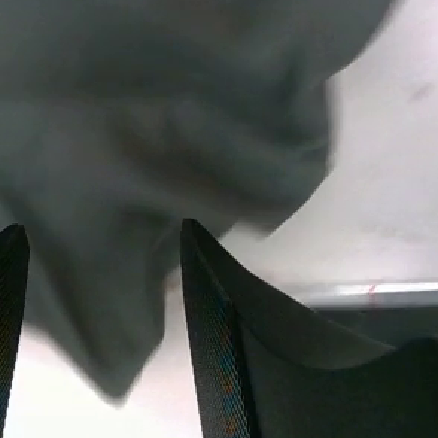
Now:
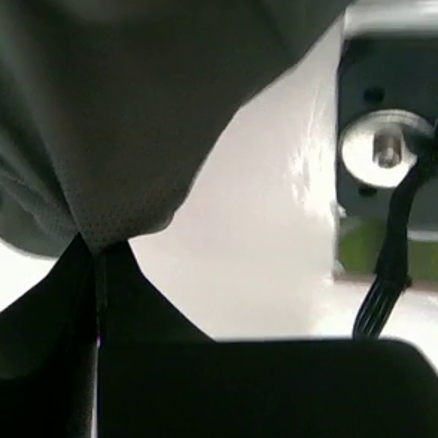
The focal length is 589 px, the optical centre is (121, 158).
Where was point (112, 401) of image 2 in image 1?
on the gripper
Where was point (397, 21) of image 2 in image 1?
[319, 302]
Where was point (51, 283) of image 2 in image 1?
on the gripper
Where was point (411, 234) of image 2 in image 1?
out of view
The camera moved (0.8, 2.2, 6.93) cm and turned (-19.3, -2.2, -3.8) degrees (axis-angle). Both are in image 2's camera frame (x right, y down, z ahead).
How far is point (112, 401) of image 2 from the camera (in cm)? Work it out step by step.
Same point in image 1: it moves with the camera, so can't triangulate
Estimated depth ≈ 3.2 cm
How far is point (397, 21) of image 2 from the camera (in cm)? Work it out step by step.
Same point in image 1: (319, 302)
Lens distortion: small
Corrected for the turn = (319, 302) rotated by (19.3, 2.2, 3.8) degrees = (335, 115)
Disparity in y = 115 - 21 = 94 px
Pixels from centre = 115 - 158 = -43 px
Depth = (focal length × move down - pixels from centre × move ahead) / disparity = (589 × 2.2 - (-43) × 6.93) / 94 = (1295.8 - (-297.99)) / 94 = 1593.79 / 94 = 17.0 cm
